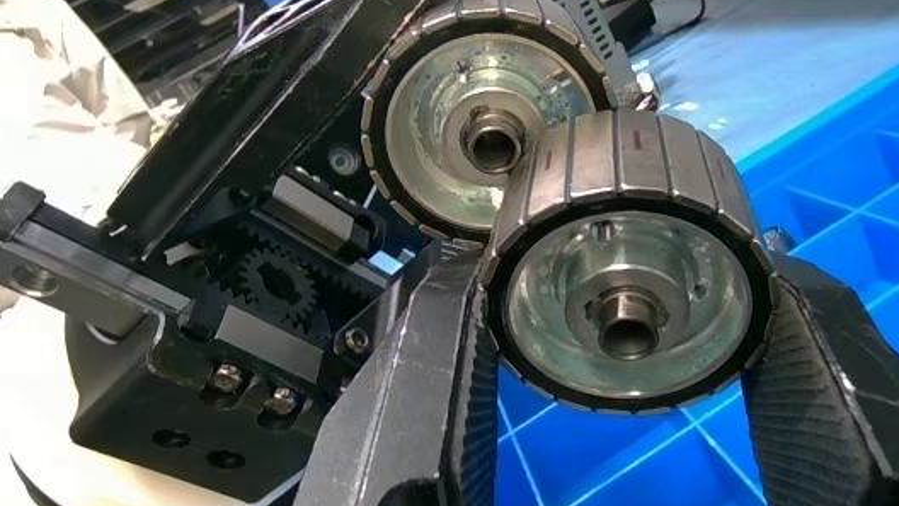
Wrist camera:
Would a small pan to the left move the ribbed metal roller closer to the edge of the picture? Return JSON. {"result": "yes"}
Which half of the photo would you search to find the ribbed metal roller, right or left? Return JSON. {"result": "right"}
